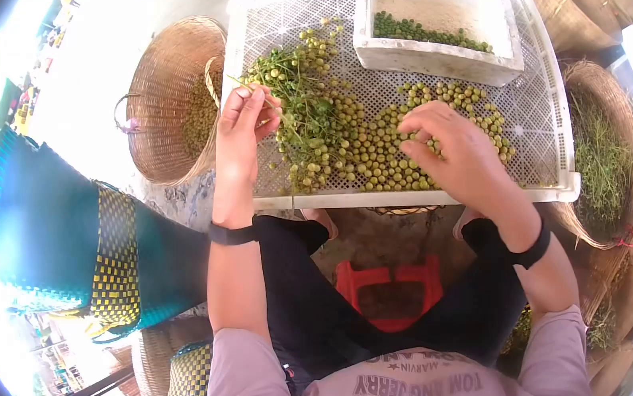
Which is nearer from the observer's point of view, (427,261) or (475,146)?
(475,146)

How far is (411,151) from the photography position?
0.24 metres

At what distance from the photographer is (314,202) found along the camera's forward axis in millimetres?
464

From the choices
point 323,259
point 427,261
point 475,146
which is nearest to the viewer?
point 475,146

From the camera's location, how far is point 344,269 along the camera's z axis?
3.033ft

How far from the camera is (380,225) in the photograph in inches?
35.60

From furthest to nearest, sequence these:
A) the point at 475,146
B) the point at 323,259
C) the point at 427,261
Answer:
1. the point at 323,259
2. the point at 427,261
3. the point at 475,146

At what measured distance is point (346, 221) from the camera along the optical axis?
3.109 ft

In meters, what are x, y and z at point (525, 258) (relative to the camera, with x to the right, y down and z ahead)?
(0.226, 0.066, 0.188)

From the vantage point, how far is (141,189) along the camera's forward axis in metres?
1.36

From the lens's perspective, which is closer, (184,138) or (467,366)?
(467,366)

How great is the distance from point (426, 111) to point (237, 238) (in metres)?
0.45

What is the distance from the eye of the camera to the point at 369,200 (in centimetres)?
44.8

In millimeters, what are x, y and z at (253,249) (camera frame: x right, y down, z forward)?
(-86, 69, 319)

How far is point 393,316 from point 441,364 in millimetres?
743

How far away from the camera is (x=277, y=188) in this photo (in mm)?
537

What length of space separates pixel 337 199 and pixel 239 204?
0.686 ft

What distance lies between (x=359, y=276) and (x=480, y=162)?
2.307 feet

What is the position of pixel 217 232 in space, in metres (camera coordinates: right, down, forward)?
(-0.125, 0.043, 0.289)

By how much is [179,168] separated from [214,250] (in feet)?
2.48

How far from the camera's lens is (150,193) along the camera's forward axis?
54.05 inches

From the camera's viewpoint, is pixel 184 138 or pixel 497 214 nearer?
pixel 497 214

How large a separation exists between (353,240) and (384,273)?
0.20 metres
